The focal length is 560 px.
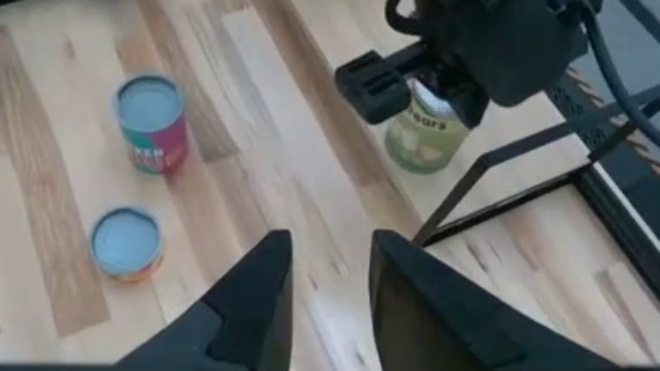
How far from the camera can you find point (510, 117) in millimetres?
597

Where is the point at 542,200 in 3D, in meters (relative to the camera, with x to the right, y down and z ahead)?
(0.225, 0.016, 0.611)

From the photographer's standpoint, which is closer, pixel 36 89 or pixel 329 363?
pixel 329 363

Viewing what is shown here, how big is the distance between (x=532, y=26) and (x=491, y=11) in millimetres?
24

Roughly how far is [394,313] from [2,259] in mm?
513

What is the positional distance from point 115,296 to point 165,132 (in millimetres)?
157

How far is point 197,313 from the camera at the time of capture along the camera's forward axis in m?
0.070

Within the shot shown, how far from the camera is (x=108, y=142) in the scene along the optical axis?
1.842ft

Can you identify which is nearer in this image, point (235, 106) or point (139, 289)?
point (139, 289)

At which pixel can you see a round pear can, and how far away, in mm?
[421,130], 499 mm

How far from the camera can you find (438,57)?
1.247ft

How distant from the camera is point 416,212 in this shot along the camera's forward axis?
0.535 m

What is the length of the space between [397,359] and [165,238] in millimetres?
469

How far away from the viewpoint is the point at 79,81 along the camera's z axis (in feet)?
1.933

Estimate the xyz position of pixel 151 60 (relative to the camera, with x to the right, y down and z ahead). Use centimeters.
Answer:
(-20.6, -14.4, 61.5)

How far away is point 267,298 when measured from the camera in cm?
7.5

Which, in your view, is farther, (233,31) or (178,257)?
(233,31)

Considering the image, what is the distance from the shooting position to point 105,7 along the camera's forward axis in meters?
0.639
